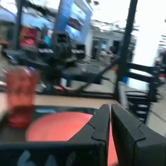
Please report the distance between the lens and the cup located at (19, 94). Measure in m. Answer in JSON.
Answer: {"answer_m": 0.415}
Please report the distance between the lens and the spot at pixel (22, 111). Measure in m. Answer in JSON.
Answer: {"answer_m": 0.434}
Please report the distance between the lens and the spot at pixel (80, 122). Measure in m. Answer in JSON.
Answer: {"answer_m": 0.475}
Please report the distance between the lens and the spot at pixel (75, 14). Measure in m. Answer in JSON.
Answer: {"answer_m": 1.096}
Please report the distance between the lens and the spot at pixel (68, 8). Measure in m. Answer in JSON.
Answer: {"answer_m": 0.996}
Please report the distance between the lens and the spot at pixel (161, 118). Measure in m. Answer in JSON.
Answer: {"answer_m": 2.445}
